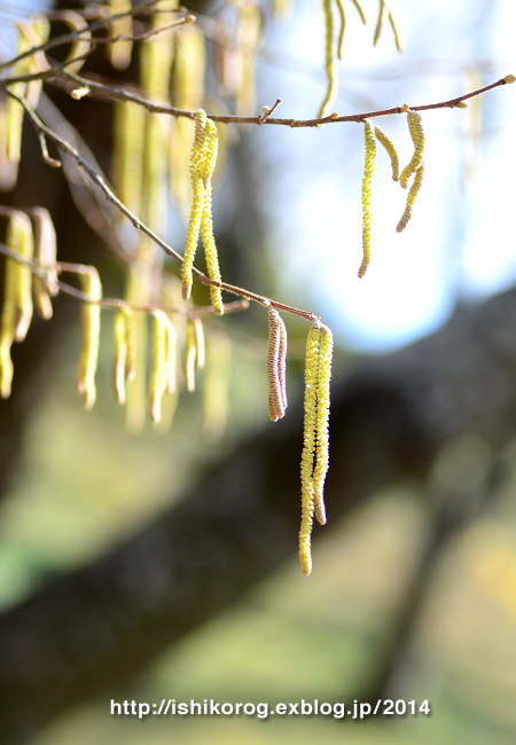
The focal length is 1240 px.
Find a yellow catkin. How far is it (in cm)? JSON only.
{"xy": [309, 449], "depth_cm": 36.0}
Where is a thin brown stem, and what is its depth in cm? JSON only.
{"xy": [229, 118], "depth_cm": 34.7}
